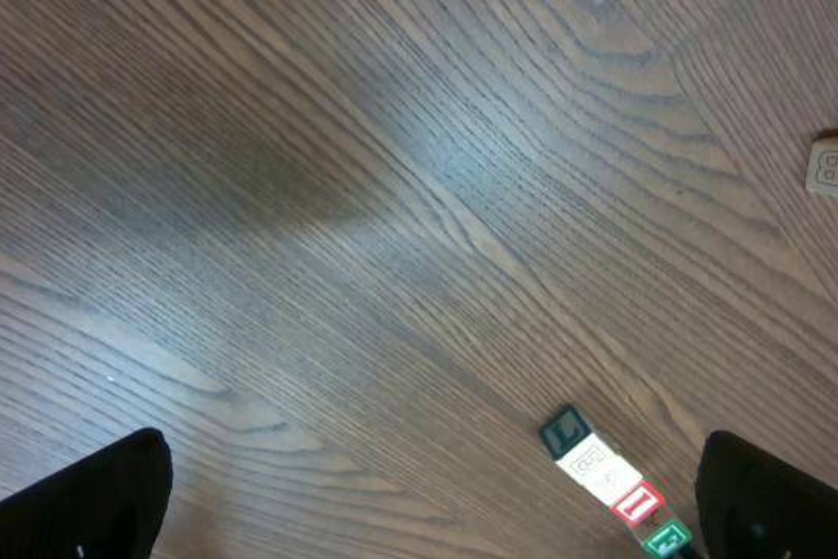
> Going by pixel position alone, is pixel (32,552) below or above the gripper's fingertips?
In the photo, pixel (32,552) is below the gripper's fingertips.
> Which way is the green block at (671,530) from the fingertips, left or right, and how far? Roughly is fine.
For the fingers to line up with the green block at (671,530), the hand should shift 18 centimetres to the right.
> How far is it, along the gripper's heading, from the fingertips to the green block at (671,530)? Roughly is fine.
Only counting the approach direction, the green block at (671,530) is forward of the fingertip plane by 18 centimetres.
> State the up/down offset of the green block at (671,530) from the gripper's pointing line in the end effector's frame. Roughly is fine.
To bring the jaws onto the green block at (671,530) vertically in the wrist view, the gripper should travel 26 centimetres down.
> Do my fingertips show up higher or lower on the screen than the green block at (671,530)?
The fingertips are higher in the photo.
